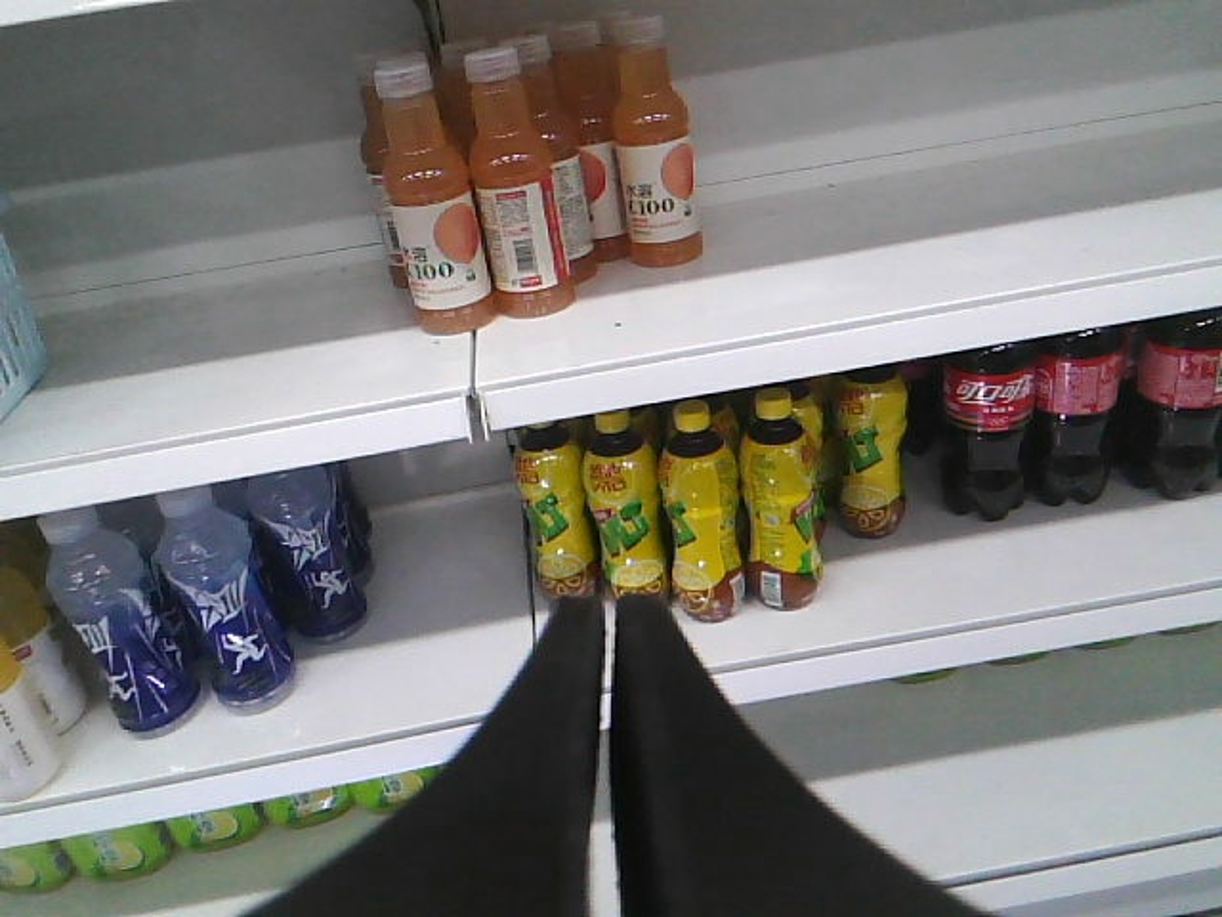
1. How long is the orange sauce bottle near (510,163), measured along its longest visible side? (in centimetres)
About 19.8 centimeters.
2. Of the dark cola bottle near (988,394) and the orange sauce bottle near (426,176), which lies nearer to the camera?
The orange sauce bottle.
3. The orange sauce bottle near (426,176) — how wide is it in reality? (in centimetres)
About 5.8 centimeters.
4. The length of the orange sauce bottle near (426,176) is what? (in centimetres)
About 20.1 centimeters.
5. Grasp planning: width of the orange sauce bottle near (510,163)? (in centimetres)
About 5.7 centimeters.
